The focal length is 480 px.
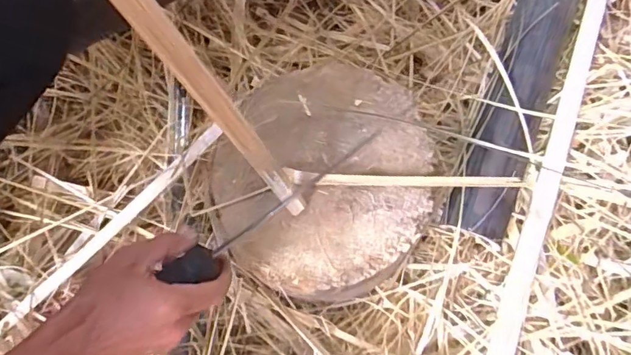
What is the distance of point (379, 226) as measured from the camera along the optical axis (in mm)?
490

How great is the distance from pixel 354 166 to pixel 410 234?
0.295 feet

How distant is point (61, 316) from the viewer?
1.242 ft

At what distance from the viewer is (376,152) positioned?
1.682ft

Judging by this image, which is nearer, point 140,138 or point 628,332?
point 628,332

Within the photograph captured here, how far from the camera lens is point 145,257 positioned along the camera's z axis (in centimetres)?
40.5

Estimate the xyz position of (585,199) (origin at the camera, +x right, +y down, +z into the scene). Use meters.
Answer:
(0.373, 0.031, 0.670)

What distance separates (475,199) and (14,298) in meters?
0.607

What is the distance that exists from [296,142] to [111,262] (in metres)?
0.226

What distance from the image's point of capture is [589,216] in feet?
2.133

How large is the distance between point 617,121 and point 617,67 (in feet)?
0.297

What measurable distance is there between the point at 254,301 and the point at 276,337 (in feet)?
0.179

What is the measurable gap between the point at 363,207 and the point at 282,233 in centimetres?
8.8

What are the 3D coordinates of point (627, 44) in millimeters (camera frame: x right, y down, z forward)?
(488, -207, 757)

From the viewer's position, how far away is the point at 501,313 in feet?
2.035

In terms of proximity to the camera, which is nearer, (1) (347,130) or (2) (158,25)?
(2) (158,25)

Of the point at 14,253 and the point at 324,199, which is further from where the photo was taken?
the point at 14,253

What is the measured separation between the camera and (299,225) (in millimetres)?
498

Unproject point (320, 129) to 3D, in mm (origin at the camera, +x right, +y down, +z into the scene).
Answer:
(5, -53, 529)

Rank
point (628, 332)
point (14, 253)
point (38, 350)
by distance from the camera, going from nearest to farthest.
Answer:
1. point (38, 350)
2. point (628, 332)
3. point (14, 253)

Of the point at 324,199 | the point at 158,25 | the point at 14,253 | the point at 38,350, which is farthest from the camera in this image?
the point at 14,253

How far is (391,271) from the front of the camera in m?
0.650

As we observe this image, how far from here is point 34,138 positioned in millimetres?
675
